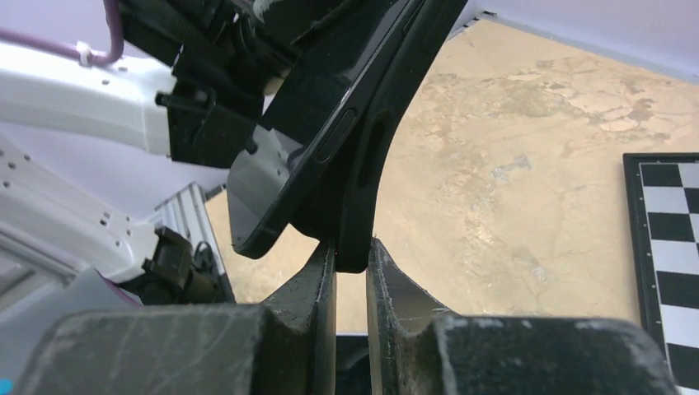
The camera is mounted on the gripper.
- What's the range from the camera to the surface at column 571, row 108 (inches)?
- I'd say 21.0 inches.
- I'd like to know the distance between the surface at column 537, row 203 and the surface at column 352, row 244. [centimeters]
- Close to 41.0 centimeters.
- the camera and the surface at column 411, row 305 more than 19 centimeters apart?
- no
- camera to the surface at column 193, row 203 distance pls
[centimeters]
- Looks like 70.9 centimeters.
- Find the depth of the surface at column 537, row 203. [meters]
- It's about 0.458 meters away.
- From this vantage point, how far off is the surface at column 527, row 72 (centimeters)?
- Maybe 61.1 centimeters.
